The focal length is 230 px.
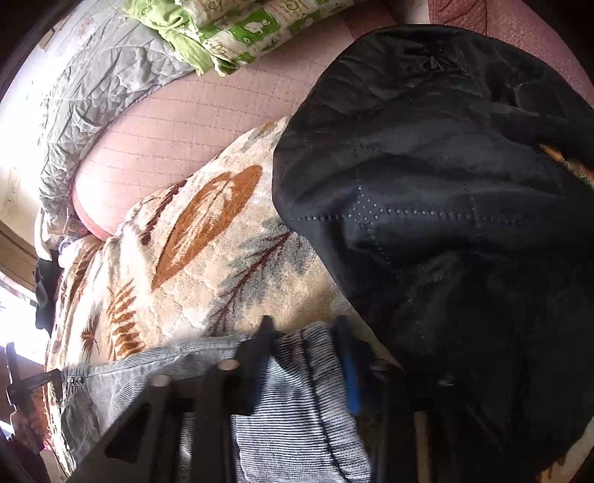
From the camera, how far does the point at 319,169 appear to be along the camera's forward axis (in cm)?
11.0

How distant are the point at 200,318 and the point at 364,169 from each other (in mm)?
158

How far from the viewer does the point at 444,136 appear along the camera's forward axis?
8.2 centimetres

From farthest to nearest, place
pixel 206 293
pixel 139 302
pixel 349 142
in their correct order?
pixel 139 302 → pixel 206 293 → pixel 349 142

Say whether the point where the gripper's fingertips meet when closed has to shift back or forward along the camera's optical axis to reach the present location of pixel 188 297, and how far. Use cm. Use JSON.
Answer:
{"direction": "forward", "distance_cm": 5.5}

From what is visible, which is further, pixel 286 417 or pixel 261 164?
pixel 261 164

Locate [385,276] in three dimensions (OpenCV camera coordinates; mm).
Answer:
(38, 6, 99)

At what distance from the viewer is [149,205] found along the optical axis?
0.318m

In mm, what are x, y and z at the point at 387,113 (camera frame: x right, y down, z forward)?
(53, -91, 110)

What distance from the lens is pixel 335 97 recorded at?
155mm

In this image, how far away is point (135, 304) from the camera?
8.40 inches

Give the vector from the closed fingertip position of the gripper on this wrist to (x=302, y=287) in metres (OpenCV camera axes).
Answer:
(-0.001, -0.021, 0.014)

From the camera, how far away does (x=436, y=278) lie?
0.287ft

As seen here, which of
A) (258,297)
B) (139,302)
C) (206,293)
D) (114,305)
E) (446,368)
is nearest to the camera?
(446,368)

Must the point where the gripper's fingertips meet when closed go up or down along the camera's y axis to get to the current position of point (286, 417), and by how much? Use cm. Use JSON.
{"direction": "down", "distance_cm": 3.4}

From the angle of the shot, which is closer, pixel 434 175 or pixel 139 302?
pixel 434 175

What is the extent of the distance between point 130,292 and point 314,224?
25.9cm

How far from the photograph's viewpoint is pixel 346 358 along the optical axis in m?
0.085

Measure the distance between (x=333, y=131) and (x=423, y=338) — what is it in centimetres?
12.5

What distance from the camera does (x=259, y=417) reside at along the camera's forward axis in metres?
0.092

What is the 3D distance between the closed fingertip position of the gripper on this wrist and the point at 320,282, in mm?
28

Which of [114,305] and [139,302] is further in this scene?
[114,305]

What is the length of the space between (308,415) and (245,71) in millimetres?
352

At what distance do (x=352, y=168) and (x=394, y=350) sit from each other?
0.086 meters

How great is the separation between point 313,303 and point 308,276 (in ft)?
0.061

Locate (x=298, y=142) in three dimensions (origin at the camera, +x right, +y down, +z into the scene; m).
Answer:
(-0.002, -0.083, 0.143)

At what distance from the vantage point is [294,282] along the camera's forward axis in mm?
147
